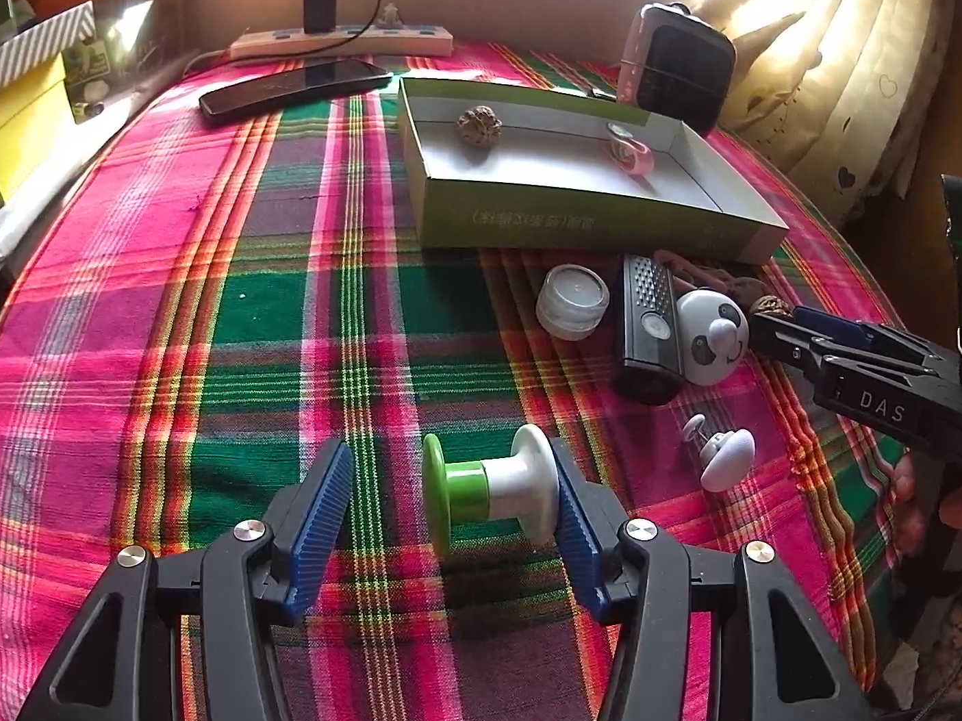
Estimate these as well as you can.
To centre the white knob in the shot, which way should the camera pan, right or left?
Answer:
Right
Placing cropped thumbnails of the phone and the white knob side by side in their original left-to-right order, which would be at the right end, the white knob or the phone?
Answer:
The white knob
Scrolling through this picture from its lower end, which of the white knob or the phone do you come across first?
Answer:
The white knob
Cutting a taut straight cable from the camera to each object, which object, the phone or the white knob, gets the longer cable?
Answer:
The phone
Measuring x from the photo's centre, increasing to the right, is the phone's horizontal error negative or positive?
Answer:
Negative
